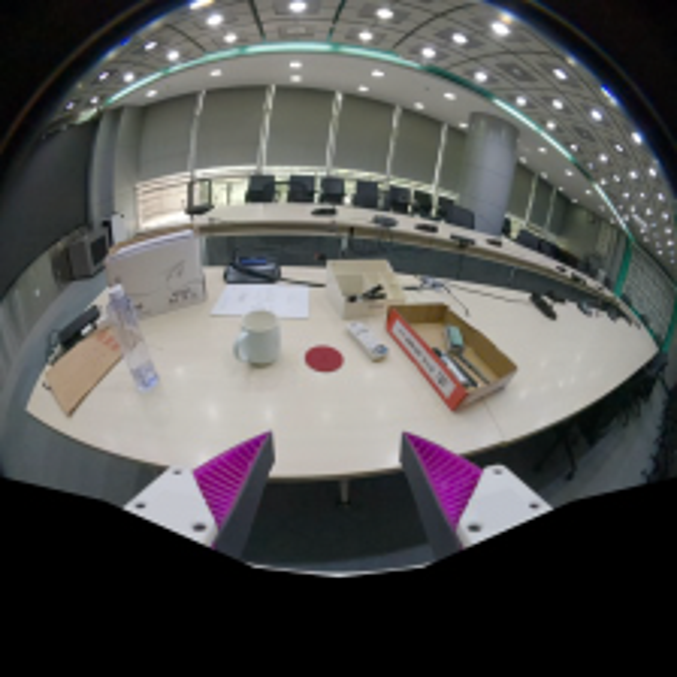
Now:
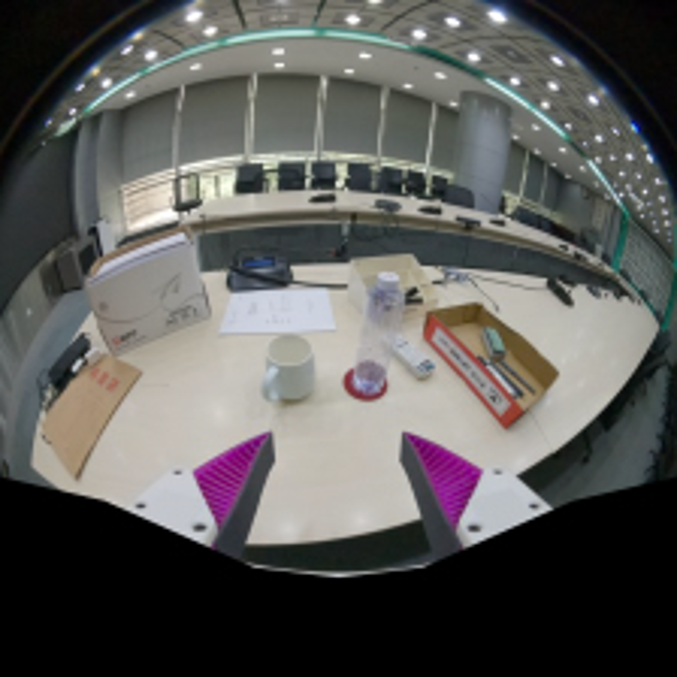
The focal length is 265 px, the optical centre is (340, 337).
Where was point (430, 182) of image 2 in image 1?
[436, 203]
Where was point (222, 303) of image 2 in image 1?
[217, 292]
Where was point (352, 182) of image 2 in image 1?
[358, 199]
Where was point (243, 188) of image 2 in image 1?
[253, 198]
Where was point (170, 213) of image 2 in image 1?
[182, 215]
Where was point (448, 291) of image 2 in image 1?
[420, 295]
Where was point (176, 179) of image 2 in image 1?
[190, 183]
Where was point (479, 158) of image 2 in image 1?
[483, 180]
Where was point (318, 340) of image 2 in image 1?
[292, 324]
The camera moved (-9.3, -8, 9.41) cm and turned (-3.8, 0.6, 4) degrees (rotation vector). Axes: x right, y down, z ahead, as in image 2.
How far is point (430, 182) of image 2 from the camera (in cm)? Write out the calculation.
Same point in image 1: (436, 203)
Lens distortion: too large to triangulate
Estimated depth ≈ 533.8 cm
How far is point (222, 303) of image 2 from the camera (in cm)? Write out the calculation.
Same point in image 1: (217, 292)
Lens distortion: too large to triangulate
Estimated depth ≈ 71.1 cm
